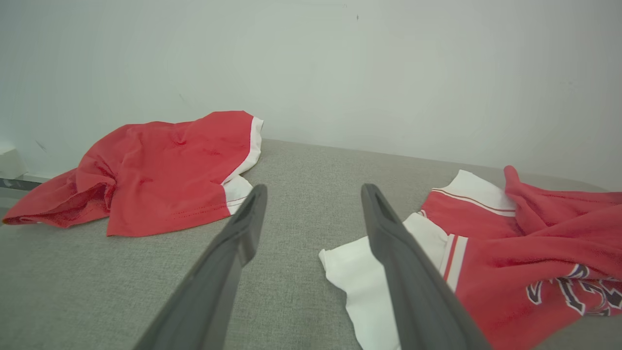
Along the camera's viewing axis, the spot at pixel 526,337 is 17 centimetres out.
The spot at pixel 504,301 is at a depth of 19 centimetres.
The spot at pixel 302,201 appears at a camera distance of 29 centimetres.
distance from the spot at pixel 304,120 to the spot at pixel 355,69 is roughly 17 centimetres
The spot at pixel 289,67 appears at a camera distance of 54 centimetres.
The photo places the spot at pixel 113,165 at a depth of 29 centimetres.
